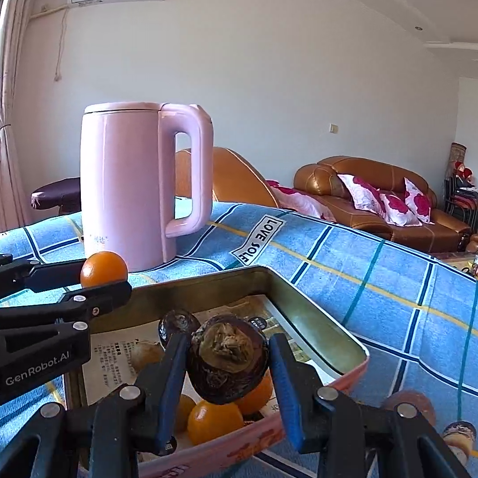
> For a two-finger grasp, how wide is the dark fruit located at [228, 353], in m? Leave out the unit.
0.037
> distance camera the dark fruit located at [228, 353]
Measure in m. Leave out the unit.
0.107
